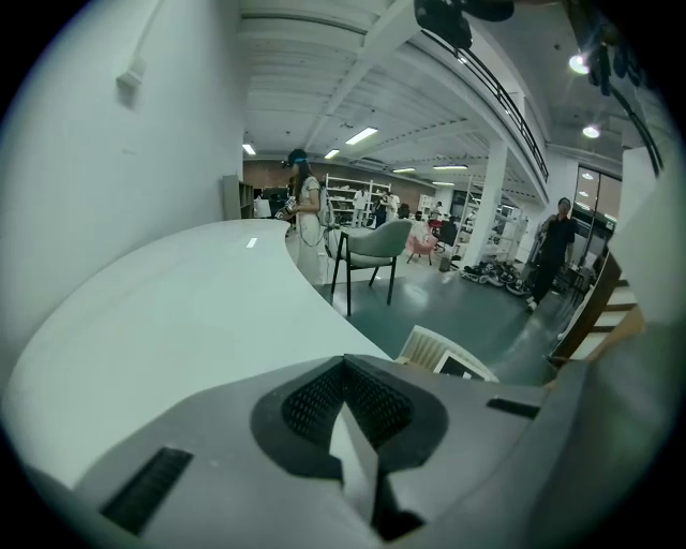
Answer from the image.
[request] Which one is more in the foreground, point (407, 195) or point (220, 171)? Reply in plain English.
[reply] For point (407, 195) versus point (220, 171), closer to the camera is point (220, 171).
[request] Point (265, 173) vs point (446, 150): is the first one farther from the camera? Write 1 for yes and 0 for no.
[reply] 1
[request] Pick the nearer of point (278, 326) and point (458, 324). Reply in plain English.
[reply] Between point (278, 326) and point (458, 324), the one more in the foreground is point (278, 326).
[request] How far is point (407, 195) away from point (220, 171)? Measure in feet. Reply in plain English.
[reply] The distance of point (407, 195) from point (220, 171) is about 19 feet.
[request] How far are point (265, 173) and point (458, 324) from each other? Measure in feet. Reply in plain English.
[reply] Between point (265, 173) and point (458, 324), the distance is 20 feet.
[request] dist point (446, 150) to point (214, 345)? Measure in feet. Reply in plain English.
[reply] A string stretched from point (446, 150) to point (214, 345) would measure 18 feet.
